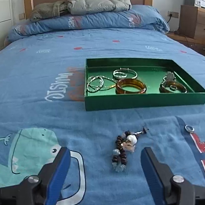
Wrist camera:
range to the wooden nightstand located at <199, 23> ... 1.362 m
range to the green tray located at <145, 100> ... 0.304 m
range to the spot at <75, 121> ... 0.289 m
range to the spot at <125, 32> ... 1.103 m
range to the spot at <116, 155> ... 0.224 m
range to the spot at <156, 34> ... 1.181 m
